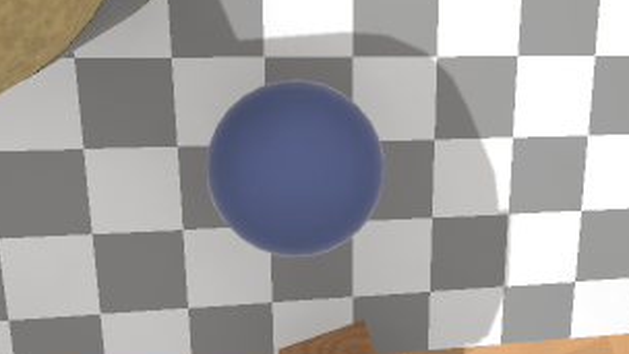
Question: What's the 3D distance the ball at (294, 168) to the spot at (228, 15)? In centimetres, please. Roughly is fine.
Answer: 5 centimetres.

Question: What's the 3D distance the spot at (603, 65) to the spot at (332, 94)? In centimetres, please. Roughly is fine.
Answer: 8 centimetres.

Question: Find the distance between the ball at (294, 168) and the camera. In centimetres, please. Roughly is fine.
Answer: 16 centimetres.

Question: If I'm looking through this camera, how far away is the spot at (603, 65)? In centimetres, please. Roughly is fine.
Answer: 20 centimetres.

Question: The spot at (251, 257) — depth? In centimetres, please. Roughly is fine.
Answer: 21 centimetres.

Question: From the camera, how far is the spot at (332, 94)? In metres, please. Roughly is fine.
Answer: 0.17 metres.

